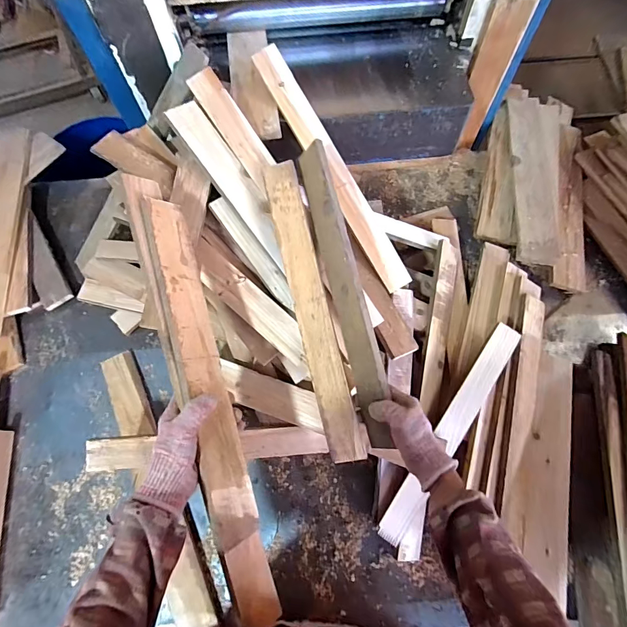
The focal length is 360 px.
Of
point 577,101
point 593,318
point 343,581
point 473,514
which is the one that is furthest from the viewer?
point 577,101

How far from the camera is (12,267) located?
79.5cm

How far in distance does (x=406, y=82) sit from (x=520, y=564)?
771 mm

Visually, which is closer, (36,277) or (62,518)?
(62,518)

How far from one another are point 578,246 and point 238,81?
0.793 meters

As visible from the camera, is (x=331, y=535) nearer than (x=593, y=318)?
Yes

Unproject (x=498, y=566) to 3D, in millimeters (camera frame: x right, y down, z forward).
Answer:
(190, 260, 374)

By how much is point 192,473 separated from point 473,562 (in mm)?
330

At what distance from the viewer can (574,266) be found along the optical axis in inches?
30.75

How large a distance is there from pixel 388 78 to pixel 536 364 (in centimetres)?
61.4

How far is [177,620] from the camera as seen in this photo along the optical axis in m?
0.585

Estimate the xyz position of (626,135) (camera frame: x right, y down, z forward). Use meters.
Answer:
(0.690, -0.392, 0.802)

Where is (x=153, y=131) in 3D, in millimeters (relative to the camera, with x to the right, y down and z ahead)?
(-298, -339, 679)

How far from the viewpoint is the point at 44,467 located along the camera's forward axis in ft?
2.244

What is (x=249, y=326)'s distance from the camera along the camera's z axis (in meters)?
0.642

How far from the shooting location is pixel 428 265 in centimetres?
80.2

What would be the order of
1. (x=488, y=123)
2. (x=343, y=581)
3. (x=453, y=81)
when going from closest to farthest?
1. (x=343, y=581)
2. (x=453, y=81)
3. (x=488, y=123)

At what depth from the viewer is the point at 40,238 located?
2.779 feet

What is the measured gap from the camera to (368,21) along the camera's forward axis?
0.747m

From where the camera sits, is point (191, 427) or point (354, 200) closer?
point (191, 427)

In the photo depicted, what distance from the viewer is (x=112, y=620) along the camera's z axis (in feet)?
1.100

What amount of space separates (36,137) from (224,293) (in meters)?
0.723

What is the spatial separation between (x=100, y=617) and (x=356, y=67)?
0.891 m
